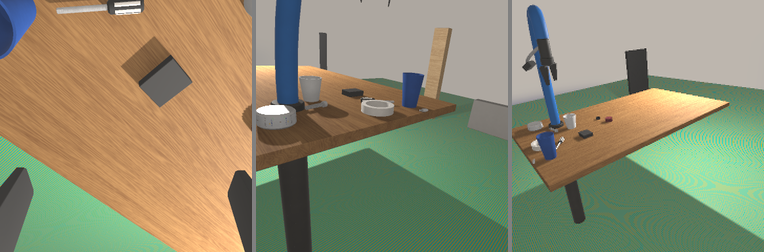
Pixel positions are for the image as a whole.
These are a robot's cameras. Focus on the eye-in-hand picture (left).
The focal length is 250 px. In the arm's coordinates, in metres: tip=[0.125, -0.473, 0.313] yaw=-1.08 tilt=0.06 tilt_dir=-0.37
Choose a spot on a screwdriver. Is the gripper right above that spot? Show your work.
Screwdriver: pixel (110, 6)
Going straight down, the gripper lands at: (123, 22)
Error right in the picture: about -0.018 m
Error up in the picture: about 0.024 m
Picture right, in the arm's axes = (cos(yaw), sin(yaw)) = (cos(-1.08), sin(-1.08)) = (0.471, -0.882)
Picture up, in the arm's axes = (-sin(yaw), cos(yaw)) = (0.882, 0.471)
Move = error right * picture right + error up * picture up = -0.018 * (0.471, -0.882) + 0.024 * (0.882, 0.471) = (0.013, 0.027) m
Goal = tip + move = (0.125, -0.473) + (0.013, 0.027) = (0.138, -0.446) m
Length of the move = sqrt(0.013^2 + 0.027^2) = 0.030 m
Lined up (within 0.02 m)? 0.030 >= 0.02, so no
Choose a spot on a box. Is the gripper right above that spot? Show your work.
Box: pixel (164, 81)
Going straight down, the gripper lands at: (123, 22)
Error right in the picture: about 0.064 m
Error up in the picture: about -0.083 m
Picture right, in the arm's axes = (cos(yaw), sin(yaw)) = (cos(-1.08), sin(-1.08)) = (0.471, -0.882)
Picture up, in the arm's axes = (-sin(yaw), cos(yaw)) = (0.882, 0.471)
Move = error right * picture right + error up * picture up = 0.064 * (0.471, -0.882) + (-0.083) * (0.882, 0.471) = (-0.043, -0.096) m
Goal = tip + move = (0.125, -0.473) + (-0.043, -0.096) = (0.082, -0.569) m
Length of the move = sqrt((-0.043)^2 + (-0.096)^2) = 0.105 m
Lined up (within 0.02 m)? 0.105 >= 0.02, so no
